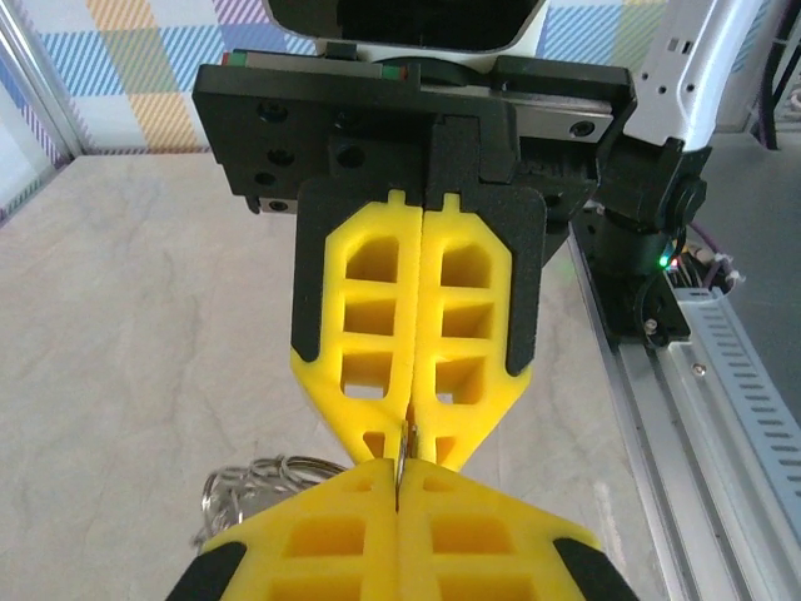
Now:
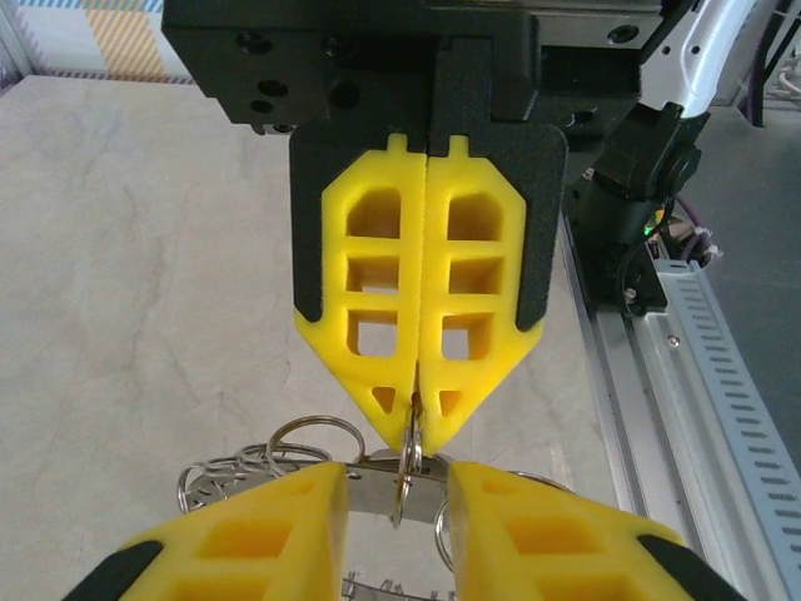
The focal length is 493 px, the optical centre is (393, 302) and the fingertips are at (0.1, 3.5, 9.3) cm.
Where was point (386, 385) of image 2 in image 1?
[377, 429]
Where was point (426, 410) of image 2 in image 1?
[419, 455]
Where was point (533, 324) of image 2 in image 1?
[523, 369]
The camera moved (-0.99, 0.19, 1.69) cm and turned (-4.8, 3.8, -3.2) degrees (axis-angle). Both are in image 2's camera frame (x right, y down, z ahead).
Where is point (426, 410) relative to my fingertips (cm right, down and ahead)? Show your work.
Match in image 1: (419, 455)
Lens distortion: small
Without the rotation = (419, 455) rotated by (4.8, -3.8, 3.2) degrees = (379, 411)
Shift in x = 379 − 426 = -47 px
Pixels from centre = 379 − 393 = -14 px
Depth = (focal length × move right − pixels from centre × move ahead) ÷ shift = (493 × (-0.99) − (-14) × 1.69) ÷ (-47) = (-488.07 − (-23.66)) ÷ (-47) = -464.41 ÷ (-47) = 9.9 cm
Right of the camera = (x − centre x) × depth ÷ focal length = (426 − 393) × 9.9 ÷ 493 = 0.7 cm
Down from the camera = (y − centre y) × depth ÷ focal length = (410 − 302) × 9.9 ÷ 493 = 2.2 cm
From the fingertips = (right, down, depth) − fingertips = (0.7, 2.2, 9.9) − (0.1, 3.5, 9.3) = (0.6, -1.3, 0.6) cm
If I closed now, would that point be between the fingertips? maybe
